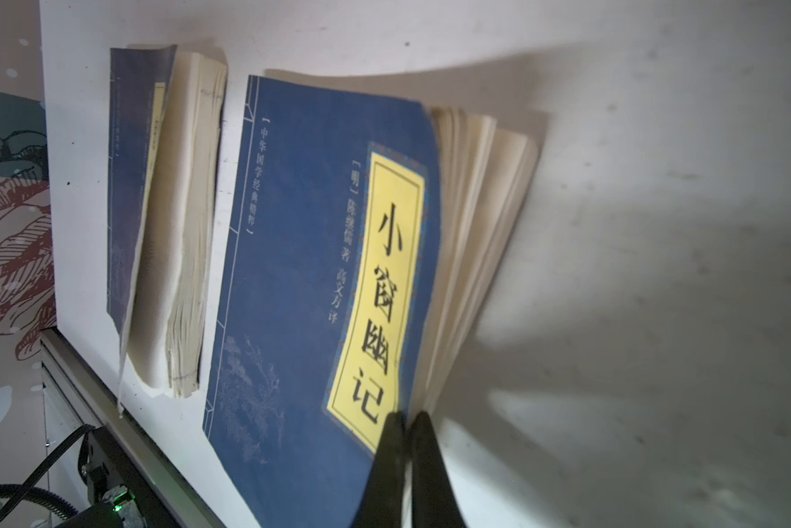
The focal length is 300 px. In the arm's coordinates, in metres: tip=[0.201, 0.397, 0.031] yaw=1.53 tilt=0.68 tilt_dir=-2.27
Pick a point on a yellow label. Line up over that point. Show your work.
Yellow label: pixel (384, 288)
Going straight down, the gripper lands at: (426, 404)
Error right in the picture ≈ -0.008 m
Error up in the picture ≈ 0.040 m
Picture right, in the arm's axes = (cos(yaw), sin(yaw)) = (cos(1.53), sin(1.53)) = (0.041, 0.999)
Picture up, in the arm's axes = (-sin(yaw), cos(yaw)) = (-0.999, 0.041)
Move = error right · picture right + error up · picture up = -0.008 · (0.041, 0.999) + 0.040 · (-0.999, 0.041) = (-0.040, -0.006) m
New position = tip + move = (0.201, 0.397) + (-0.040, -0.006) = (0.161, 0.391) m
Length of the move = √((-0.040)² + (-0.006)²) = 0.040 m
Lined up before the move (within 0.02 m)? 0.040 ≥ 0.02, so no
